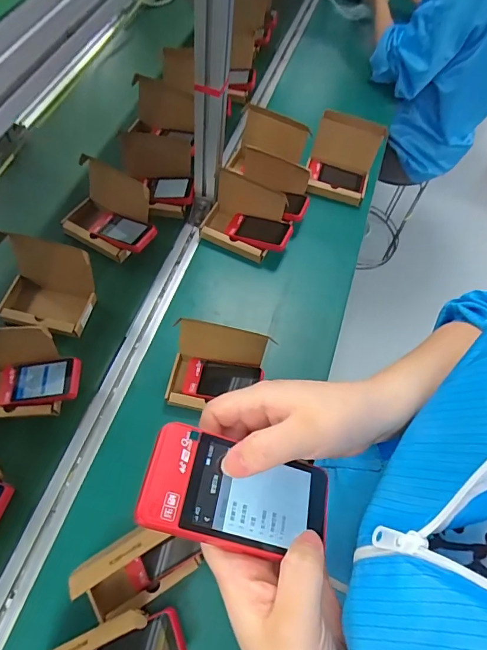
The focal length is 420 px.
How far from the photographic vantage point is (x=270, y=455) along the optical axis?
253 millimetres

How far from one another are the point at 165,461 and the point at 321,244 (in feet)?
2.17

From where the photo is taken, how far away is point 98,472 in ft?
2.13

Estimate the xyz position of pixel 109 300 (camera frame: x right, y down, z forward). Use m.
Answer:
(-0.253, -0.046, 0.798)

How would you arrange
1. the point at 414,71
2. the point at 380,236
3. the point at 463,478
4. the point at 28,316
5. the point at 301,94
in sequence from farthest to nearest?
the point at 380,236
the point at 301,94
the point at 414,71
the point at 28,316
the point at 463,478

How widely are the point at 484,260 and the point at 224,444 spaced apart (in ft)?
8.24

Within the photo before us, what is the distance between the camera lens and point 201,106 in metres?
0.85

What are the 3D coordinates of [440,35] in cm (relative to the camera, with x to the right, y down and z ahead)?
(46.8, -69.0, 101.0)

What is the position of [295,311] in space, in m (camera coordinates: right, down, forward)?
(0.098, -0.025, 0.795)

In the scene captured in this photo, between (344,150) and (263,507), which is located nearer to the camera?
(263,507)

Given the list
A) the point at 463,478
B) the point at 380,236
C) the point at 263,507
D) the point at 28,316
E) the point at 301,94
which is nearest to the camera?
the point at 463,478

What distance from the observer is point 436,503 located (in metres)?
0.23

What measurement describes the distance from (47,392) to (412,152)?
121.6 cm

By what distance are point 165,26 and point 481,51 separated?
823 millimetres

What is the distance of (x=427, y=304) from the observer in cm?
249.4

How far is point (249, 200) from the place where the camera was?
86.1 cm

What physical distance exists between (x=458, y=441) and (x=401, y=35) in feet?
3.83

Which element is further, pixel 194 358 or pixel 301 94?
pixel 301 94

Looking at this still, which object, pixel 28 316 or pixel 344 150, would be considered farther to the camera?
pixel 344 150

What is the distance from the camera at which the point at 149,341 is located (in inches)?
29.92

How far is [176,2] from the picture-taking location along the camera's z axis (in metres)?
1.07

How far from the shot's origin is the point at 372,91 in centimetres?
125.1

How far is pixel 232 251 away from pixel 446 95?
0.75 m
